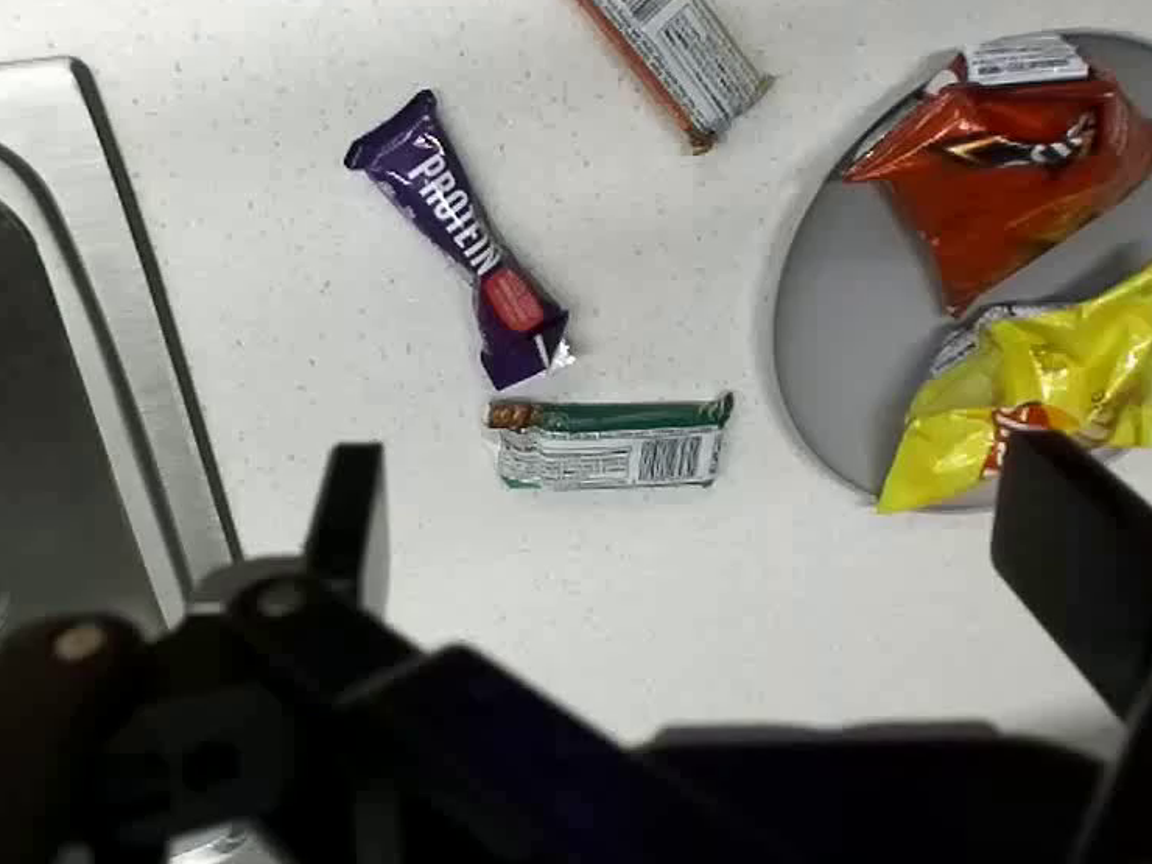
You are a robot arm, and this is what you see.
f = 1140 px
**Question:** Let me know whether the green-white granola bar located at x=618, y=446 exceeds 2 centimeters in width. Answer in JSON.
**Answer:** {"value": true}

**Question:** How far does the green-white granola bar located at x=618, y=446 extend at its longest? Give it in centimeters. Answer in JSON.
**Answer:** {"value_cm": 11.6}

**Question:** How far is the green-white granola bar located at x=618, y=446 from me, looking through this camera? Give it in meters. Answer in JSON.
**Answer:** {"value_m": 0.575}

